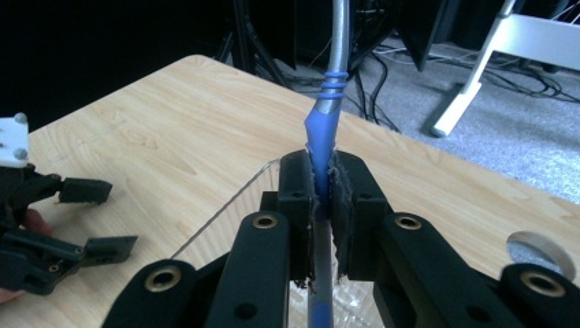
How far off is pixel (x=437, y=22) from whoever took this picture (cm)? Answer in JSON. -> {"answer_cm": 127.8}
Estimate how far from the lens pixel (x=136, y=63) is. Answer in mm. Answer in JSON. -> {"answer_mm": 1076}
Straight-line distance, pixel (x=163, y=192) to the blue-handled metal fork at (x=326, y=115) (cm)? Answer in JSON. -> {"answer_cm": 26.5}
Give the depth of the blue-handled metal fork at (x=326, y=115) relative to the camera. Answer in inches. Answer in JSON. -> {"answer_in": 3.8}
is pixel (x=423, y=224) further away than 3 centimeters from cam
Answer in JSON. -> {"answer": true}
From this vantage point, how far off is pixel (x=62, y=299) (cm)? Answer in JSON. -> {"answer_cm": 23.7}
